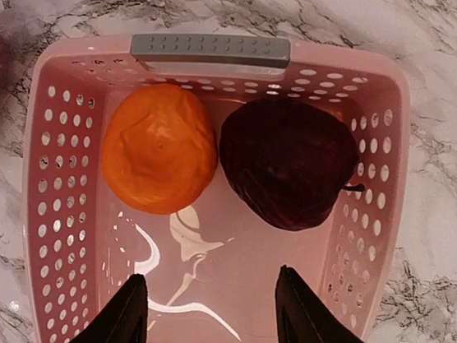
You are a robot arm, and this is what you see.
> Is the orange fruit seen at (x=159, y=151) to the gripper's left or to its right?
left
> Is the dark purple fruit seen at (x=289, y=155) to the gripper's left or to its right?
right
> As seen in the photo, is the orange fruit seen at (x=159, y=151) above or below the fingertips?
above
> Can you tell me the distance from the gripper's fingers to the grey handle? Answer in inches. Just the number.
4
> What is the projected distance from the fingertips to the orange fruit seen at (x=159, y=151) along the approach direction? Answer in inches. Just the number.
3
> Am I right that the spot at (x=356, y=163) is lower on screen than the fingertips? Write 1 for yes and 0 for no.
0
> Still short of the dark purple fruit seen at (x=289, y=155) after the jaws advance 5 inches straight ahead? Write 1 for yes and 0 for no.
0
